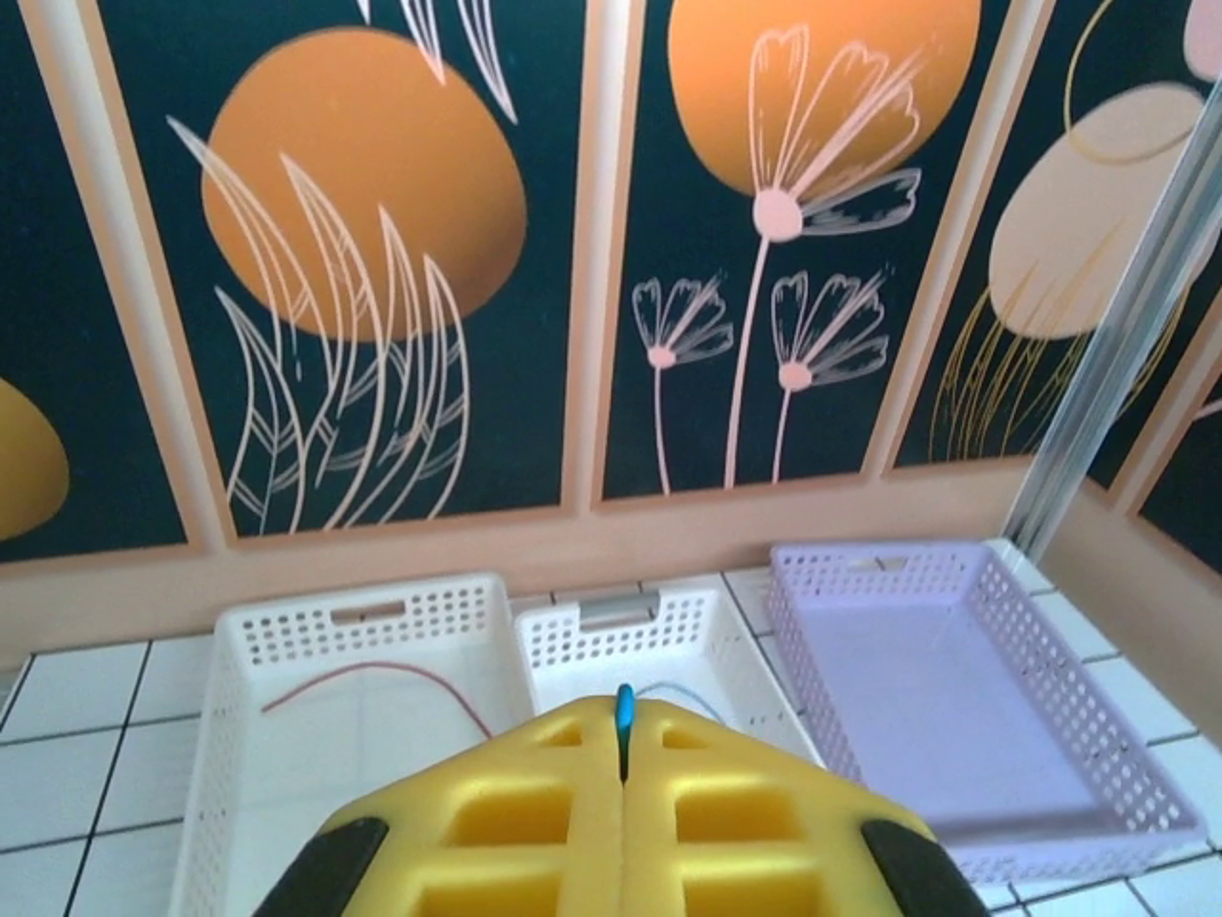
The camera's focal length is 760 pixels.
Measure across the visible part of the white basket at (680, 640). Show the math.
Physical size ≈ 23.2 cm
Edges: (516, 632), (774, 676)
Apparent size = √((774 - 516)² + (676 - 632)²) = 262 px
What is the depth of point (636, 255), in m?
0.642
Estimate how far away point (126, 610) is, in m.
0.710
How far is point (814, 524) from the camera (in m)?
0.892
